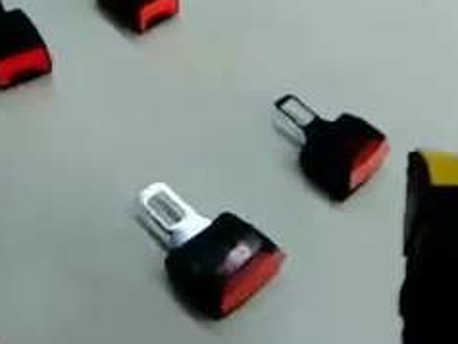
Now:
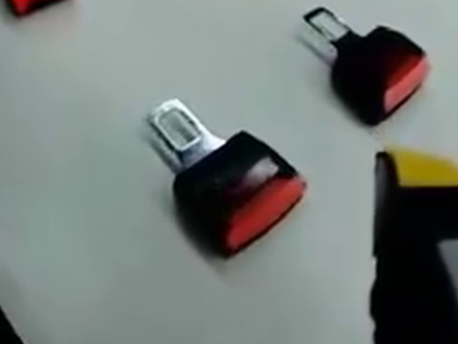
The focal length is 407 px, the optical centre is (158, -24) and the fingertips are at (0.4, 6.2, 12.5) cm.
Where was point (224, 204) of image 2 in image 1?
[216, 276]
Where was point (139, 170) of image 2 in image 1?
[131, 248]
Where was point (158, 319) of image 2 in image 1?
out of view
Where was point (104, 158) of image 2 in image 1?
[97, 237]
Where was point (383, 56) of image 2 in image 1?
[348, 141]
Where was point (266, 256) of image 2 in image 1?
[251, 322]
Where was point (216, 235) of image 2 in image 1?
[207, 303]
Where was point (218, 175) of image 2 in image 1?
[207, 251]
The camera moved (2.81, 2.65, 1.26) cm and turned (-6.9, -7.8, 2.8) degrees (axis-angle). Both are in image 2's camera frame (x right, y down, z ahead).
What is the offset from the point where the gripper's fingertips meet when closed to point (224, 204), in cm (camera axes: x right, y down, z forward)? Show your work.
In image 1: (216, 276)
Lens distortion: too large to triangulate
Depth by eye: about 15.1 cm
Right of the camera: about 2.8 cm
Down from the camera: about 9.7 cm
From the fingertips = (right, down, depth) - fingertips = (2.8, 9.7, 15.1) - (0.4, 6.2, 12.5) = (2.4, 3.5, 2.6) cm
Is that point where the fingertips would close? no
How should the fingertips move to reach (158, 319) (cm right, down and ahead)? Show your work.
In image 1: out of view, so can't triangulate
Depth by eye: about 13.1 cm
Right of the camera: about 0.0 cm
Down from the camera: about 15.2 cm
From the fingertips = (right, down, depth) - fingertips = (0.0, 15.2, 13.1) - (0.4, 6.2, 12.5) = (-0.4, 9.0, 0.6) cm
Is that point where the fingertips would close? no
